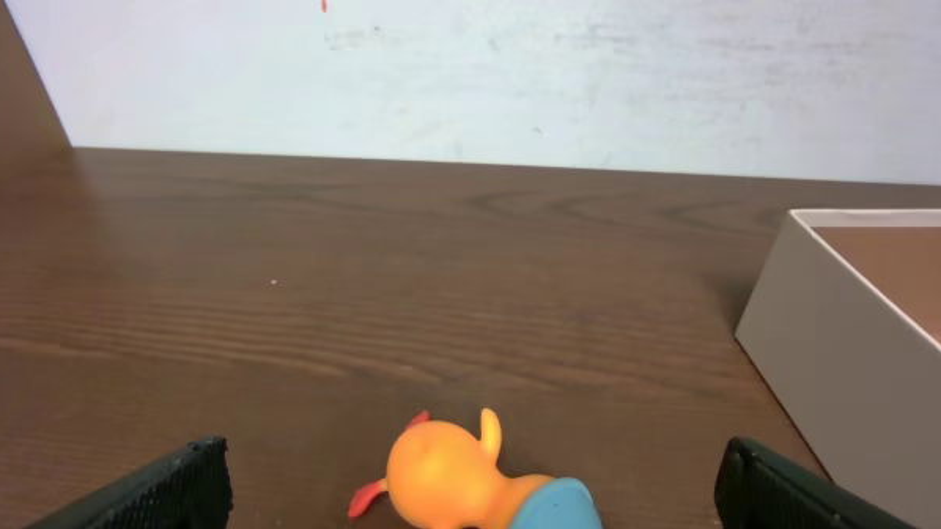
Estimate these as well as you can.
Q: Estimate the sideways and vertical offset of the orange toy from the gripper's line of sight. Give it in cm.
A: The sideways and vertical offset from the gripper's axis to the orange toy is 1 cm left and 10 cm down.
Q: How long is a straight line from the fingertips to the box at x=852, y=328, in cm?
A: The box sits 25 cm from the gripper's fingertips.
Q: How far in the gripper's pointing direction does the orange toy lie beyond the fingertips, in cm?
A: Only counting the approach direction, the orange toy is forward of the fingertip plane by 9 cm.
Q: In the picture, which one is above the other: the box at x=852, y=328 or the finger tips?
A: The box at x=852, y=328 appears above the finger tips in the picture.
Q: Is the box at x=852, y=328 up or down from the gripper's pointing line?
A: To aim directly at the box at x=852, y=328, the end effector must shift, in its own frame, down.
